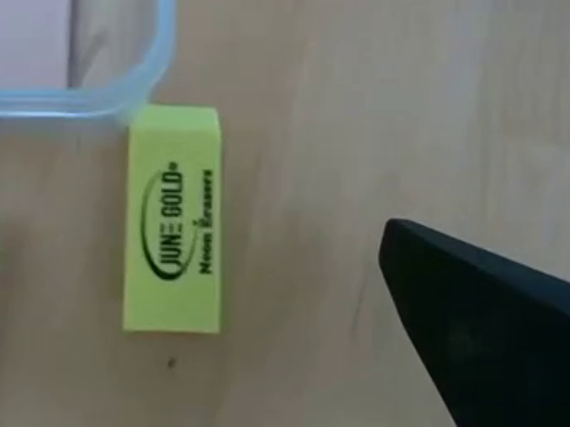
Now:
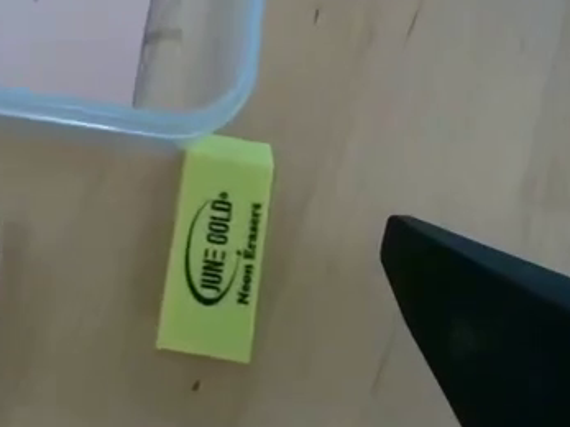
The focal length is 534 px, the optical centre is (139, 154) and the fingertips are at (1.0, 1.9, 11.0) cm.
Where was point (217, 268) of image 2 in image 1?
[175, 241]
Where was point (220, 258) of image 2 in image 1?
[177, 231]
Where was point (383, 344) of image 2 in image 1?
[354, 300]
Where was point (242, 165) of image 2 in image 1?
[187, 132]
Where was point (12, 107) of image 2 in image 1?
out of view
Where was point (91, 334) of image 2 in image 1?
[58, 325]
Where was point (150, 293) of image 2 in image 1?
[113, 276]
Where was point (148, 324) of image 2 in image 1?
[114, 306]
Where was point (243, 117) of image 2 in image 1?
[172, 76]
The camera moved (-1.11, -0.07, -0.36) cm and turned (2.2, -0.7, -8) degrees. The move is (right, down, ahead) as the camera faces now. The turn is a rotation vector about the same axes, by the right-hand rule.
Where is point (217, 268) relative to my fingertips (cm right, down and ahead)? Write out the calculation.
Same point in image 1: (175, 241)
Lens distortion: small
Corrected for the turn = (175, 241) rotated by (-2.2, 0.7, 8) degrees = (168, 267)
Shift in x = 168 - 217 = -49 px
Pixels from centre = 168 - 139 = 29 px
Depth = (focal length · move right - pixels from centre · move ahead) / shift = (534 · (-1.11) - 29 · (-0.36)) / (-49) = (-592.74 - (-10.44)) / (-49) = -582.3 / (-49) = 11.9 cm
Right of the camera = (x - centre x) · depth / focal length = (217 - 139) · 11.9 / 534 = 1.7 cm
Down from the camera = (y - centre y) · depth / focal length = (268 - 154) · 11.9 / 534 = 2.5 cm
Offset = (right, down, depth) - fingertips = (1.7, 2.5, 11.9) - (1.0, 1.9, 11.0) = (0.7, 0.6, 0.9) cm
If I closed now, would that point be between the fingertips? maybe
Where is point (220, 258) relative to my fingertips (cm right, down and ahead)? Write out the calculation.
Same point in image 1: (177, 231)
Lens distortion: small
Corrected for the turn = (177, 231) rotated by (-2.2, 0.7, 8) degrees = (171, 257)
Shift in x = 171 - 220 = -49 px
Pixels from centre = 171 - 139 = 32 px
Depth = (focal length · move right - pixels from centre · move ahead) / shift = (534 · (-1.11) - 32 · (-0.36)) / (-49) = (-592.74 - (-11.52)) / (-49) = -581.22 / (-49) = 11.9 cm
Right of the camera = (x - centre x) · depth / focal length = (220 - 139) · 11.9 / 534 = 1.8 cm
Down from the camera = (y - centre y) · depth / focal length = (258 - 154) · 11.9 / 534 = 2.3 cm
Offset = (right, down, depth) - fingertips = (1.8, 2.3, 11.9) - (1.0, 1.9, 11.0) = (0.8, 0.4, 0.9) cm
If I closed now, would that point be between the fingertips? maybe
